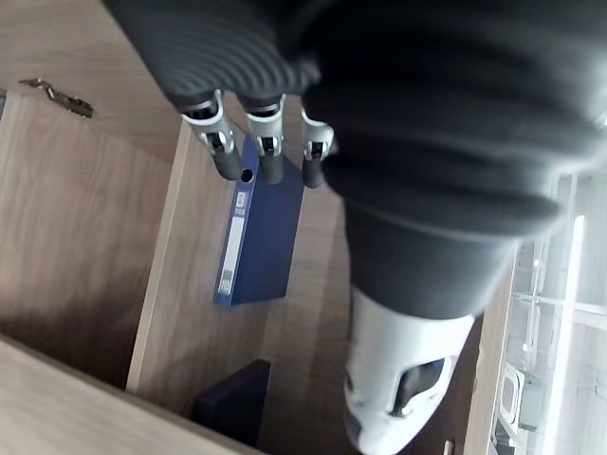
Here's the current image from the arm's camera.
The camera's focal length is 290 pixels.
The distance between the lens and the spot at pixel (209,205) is 16.2 inches.
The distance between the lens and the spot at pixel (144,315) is 13.7 inches.
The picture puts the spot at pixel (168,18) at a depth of 2.4 inches.
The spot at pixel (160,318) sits 14.2 inches from the camera.
